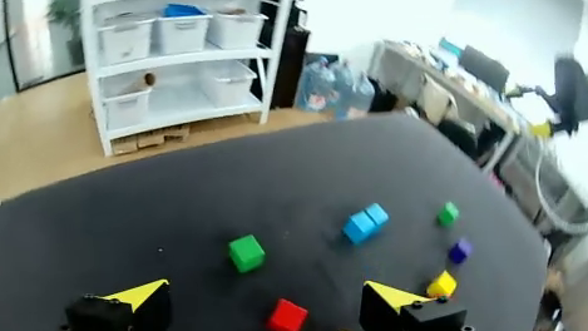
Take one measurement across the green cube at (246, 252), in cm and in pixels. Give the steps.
Real size ≈ 3.9 cm
Edges: (239, 238), (254, 267)
Size in pixels = √((254 − 239)² + (267 − 238)²) = 33 px
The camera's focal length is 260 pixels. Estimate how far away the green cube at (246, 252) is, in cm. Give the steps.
Depth = focal length × real size ÷ size in pixels = 260 × 3.9 ÷ 33 = 30.7 cm
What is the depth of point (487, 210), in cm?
48.9
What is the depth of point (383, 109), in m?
2.351
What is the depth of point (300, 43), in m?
1.709
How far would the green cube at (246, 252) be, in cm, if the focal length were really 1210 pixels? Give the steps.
Depth = focal length × real size ÷ size in pixels = 1210 × 3.9 ÷ 33 = 143.0 cm
